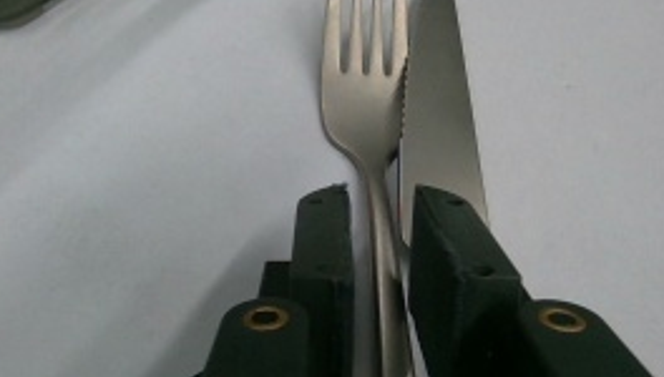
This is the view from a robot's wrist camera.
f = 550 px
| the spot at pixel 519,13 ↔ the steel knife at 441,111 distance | 2in |
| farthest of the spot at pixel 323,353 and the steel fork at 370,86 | The steel fork at 370,86 |
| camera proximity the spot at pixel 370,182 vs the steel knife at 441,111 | The spot at pixel 370,182 |
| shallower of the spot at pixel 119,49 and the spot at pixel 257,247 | The spot at pixel 257,247 |
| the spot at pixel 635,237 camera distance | 5in |
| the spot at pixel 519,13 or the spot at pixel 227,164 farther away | The spot at pixel 519,13 |
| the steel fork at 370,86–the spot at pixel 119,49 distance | 3in |
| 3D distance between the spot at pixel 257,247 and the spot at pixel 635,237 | 4in |
